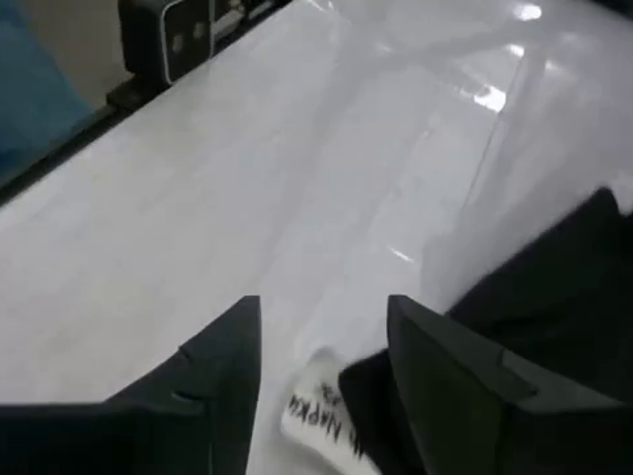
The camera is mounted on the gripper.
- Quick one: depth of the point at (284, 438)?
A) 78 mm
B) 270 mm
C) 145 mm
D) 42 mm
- C)
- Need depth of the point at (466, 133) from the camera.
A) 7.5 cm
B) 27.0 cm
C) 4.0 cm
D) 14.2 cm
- B)
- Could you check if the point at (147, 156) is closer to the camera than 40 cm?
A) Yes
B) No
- A)
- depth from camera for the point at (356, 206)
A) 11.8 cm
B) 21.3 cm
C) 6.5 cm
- B)
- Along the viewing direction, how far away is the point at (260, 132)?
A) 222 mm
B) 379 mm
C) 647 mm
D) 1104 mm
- A)
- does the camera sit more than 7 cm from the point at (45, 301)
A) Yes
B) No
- A)
